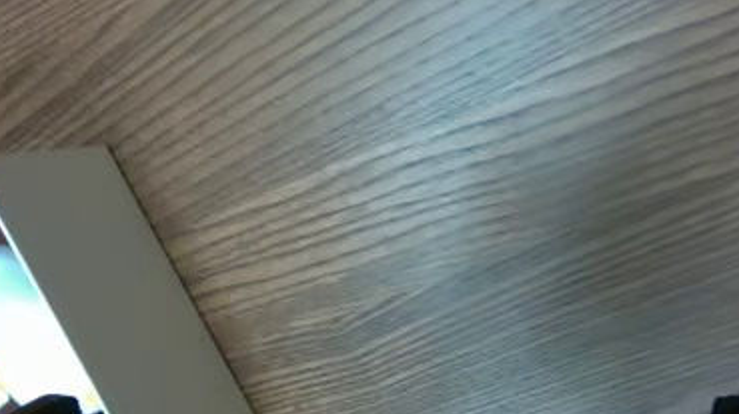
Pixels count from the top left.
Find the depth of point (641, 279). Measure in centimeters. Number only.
29.5

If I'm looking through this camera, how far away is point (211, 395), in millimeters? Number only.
339

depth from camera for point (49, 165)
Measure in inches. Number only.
12.0

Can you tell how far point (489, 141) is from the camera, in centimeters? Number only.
30.4

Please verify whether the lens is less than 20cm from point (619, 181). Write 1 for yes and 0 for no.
0

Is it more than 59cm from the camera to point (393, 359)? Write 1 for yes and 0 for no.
0

